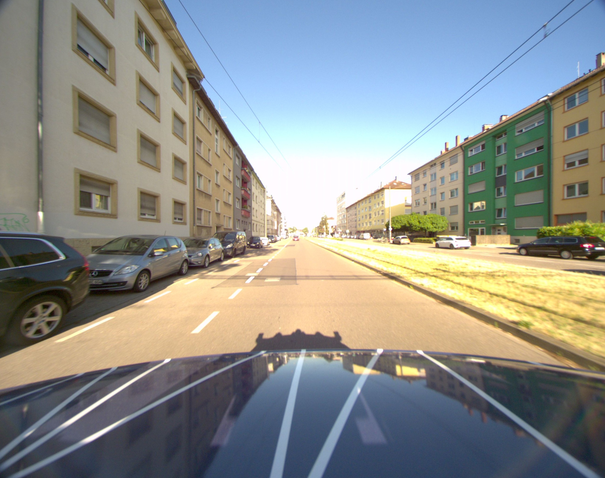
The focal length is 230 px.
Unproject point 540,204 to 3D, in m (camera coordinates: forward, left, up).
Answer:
(24.40, -25.82, 3.72)

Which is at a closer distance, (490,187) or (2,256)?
(2,256)

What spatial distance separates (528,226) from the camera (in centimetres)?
2577

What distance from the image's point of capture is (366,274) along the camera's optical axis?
8.86 m

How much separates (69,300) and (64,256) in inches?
31.6

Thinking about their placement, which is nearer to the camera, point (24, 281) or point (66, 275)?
point (24, 281)

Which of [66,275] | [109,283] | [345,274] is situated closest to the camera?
[66,275]

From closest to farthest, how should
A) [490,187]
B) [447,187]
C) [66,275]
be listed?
[66,275], [490,187], [447,187]

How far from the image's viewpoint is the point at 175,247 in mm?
8514

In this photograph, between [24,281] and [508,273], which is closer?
[24,281]

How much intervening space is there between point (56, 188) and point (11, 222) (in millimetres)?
1791

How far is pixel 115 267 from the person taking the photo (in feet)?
20.0

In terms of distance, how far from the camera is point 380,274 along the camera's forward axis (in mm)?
8311

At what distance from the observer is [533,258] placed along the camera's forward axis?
15253 millimetres

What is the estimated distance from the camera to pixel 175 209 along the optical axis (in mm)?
16213

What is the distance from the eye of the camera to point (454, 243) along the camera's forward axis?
2441 cm

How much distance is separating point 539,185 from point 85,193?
38.0 meters

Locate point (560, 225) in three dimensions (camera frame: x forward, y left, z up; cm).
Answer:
(2265, -2602, 139)

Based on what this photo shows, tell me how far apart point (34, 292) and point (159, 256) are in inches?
150

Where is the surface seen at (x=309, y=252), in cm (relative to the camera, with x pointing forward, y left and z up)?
(1954, -60, -114)

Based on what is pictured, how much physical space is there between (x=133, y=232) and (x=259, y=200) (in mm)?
42635

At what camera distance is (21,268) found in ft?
11.2

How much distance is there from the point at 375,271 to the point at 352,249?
976cm
